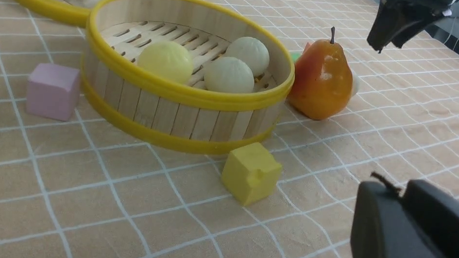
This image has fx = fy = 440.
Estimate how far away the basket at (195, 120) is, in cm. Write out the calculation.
Physical size ≈ 19.3 cm
Opposite edges: (87, 42), (281, 106)
Size in pixels = √((281 - 87)² + (106 - 42)²) = 204 px
Distance = focal length · physical size / size in pixels = 440 · 19.3 / 204 = 41.6 cm
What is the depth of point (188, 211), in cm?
34.3
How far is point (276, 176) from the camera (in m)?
0.37
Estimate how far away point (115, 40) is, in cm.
48.0
